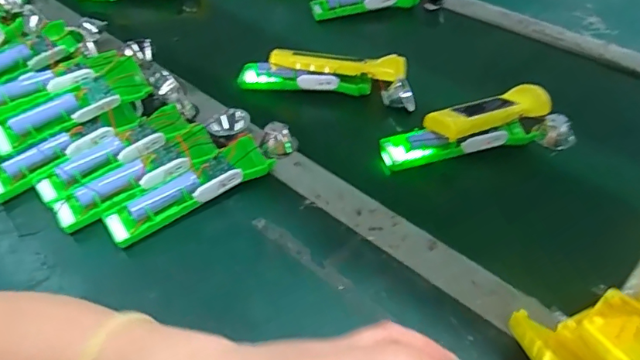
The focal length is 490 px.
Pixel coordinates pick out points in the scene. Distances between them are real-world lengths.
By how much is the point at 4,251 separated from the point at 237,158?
0.232 m

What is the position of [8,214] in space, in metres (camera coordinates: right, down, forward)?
(-0.309, 0.034, 0.493)

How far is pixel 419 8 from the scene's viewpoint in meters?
0.796

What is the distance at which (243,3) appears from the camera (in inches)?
34.64

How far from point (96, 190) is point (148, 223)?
0.068 meters

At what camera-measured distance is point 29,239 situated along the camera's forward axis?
0.473 m

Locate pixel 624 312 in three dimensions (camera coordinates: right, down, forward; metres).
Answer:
(0.188, 0.082, 0.300)

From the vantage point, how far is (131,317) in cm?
29.0

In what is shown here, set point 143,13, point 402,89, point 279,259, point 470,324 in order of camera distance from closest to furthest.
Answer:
point 470,324 → point 279,259 → point 402,89 → point 143,13

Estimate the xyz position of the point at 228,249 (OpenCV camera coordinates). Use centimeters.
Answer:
(-8.4, 6.4, 45.6)

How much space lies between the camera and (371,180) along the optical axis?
2.127 feet

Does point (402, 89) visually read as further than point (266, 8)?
No

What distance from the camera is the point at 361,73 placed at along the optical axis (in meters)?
0.612

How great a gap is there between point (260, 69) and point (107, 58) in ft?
0.600

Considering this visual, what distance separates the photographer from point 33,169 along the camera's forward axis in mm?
511

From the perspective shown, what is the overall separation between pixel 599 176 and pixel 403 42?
0.398m

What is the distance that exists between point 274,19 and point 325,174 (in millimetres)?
481

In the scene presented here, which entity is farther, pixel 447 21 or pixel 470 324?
pixel 447 21

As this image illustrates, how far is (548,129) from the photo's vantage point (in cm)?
55.4

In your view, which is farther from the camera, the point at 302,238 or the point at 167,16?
the point at 167,16

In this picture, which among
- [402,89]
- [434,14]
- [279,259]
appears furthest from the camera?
[434,14]

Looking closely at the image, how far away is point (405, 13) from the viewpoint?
0.802 m

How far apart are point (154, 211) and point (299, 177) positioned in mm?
148
